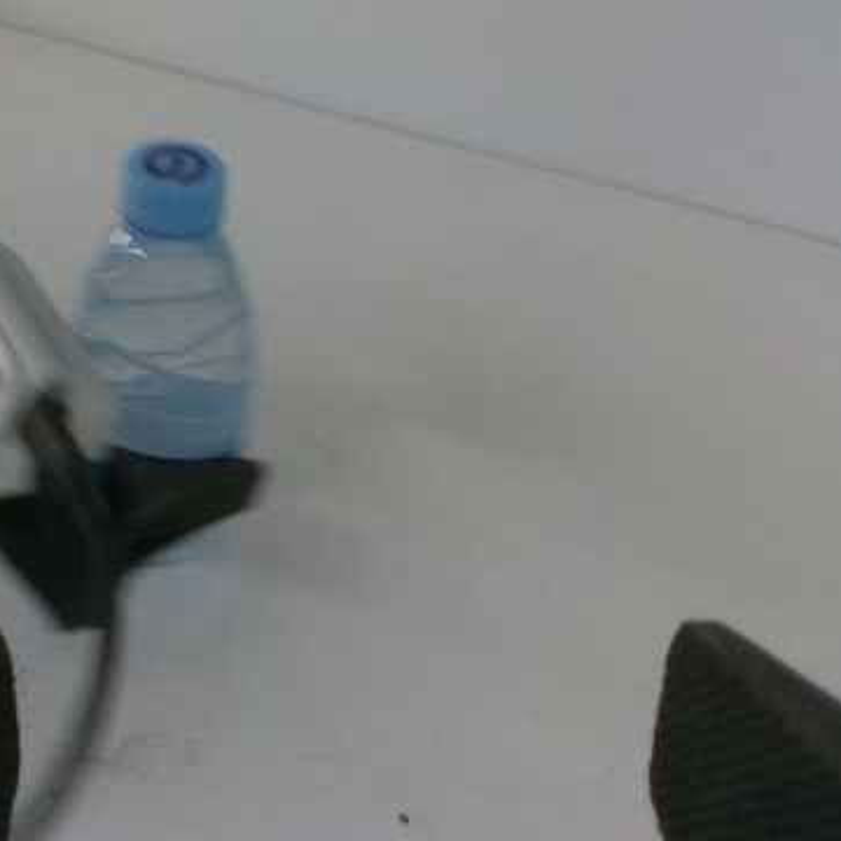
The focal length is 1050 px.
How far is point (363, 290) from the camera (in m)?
0.527
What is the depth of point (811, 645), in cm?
40.6
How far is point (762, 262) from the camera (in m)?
0.532
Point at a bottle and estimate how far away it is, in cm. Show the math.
Pixel: (167, 318)
Edges: (167, 143), (167, 456)
Size in the image = 456 - 143 = 313 px
Physical size ≈ 10.3 cm
Depth = focal length · physical size / size in the image = 1050 · 10.3 / 313 = 34.6 cm
